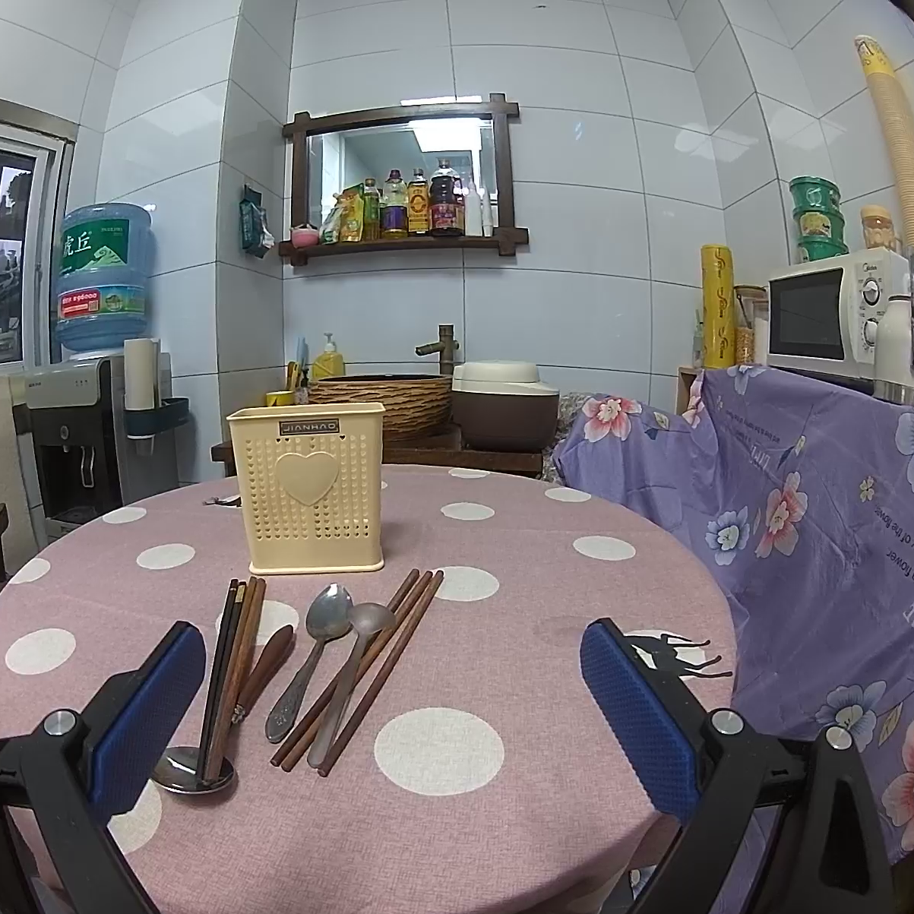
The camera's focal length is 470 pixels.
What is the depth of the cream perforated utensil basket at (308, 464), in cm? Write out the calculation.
Real span ≈ 13.0 cm
Edge pixels: (240, 491), (379, 486)
Span in the image = sqrt((379 - 240)^2 + (491 - 486)^2) = 139 px
Distance from the camera = focal length * real span / span in the image = 470 * 13.0 / 139 = 44.0 cm
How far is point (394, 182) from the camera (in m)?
1.19
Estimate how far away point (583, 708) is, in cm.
25.0
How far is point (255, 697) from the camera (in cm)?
26.9
